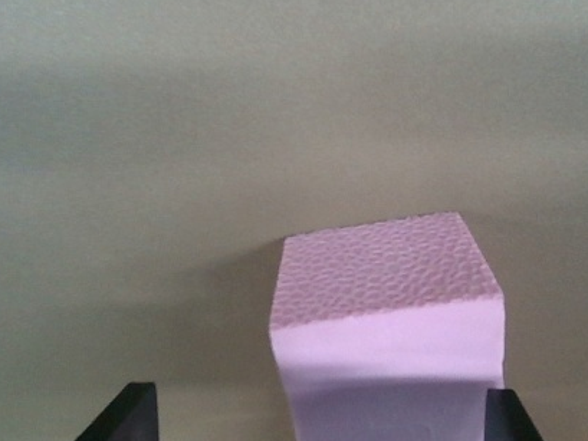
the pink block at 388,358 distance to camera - 0.143 m.
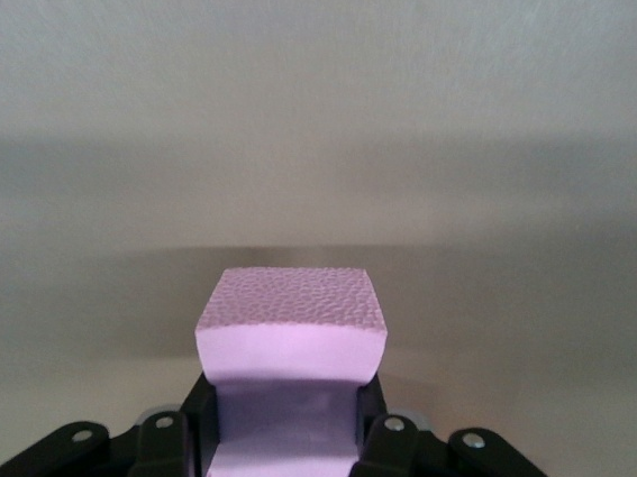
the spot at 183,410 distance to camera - 0.124 m.
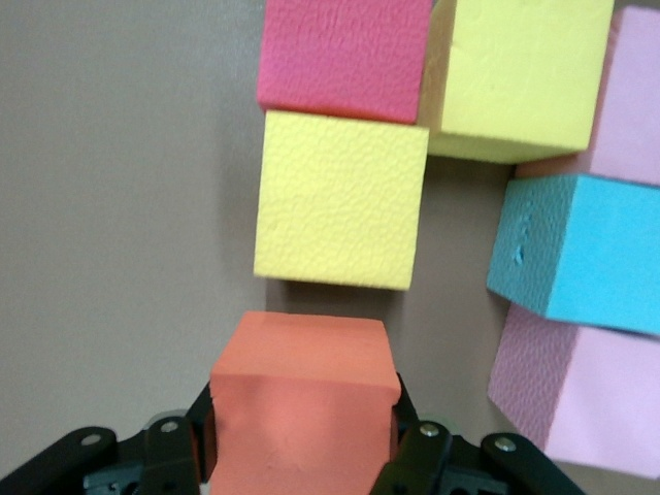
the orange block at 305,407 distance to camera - 0.123 m.
